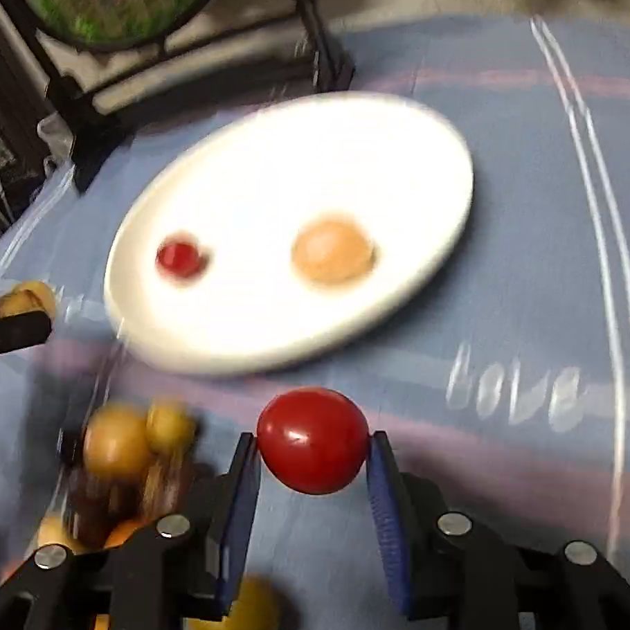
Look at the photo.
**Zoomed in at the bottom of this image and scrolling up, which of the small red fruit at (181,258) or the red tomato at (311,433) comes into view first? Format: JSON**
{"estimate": "the red tomato"}

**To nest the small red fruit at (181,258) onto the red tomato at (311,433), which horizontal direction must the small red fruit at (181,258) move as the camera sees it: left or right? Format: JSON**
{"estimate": "right"}

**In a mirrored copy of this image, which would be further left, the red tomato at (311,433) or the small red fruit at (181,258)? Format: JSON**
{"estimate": "the red tomato"}

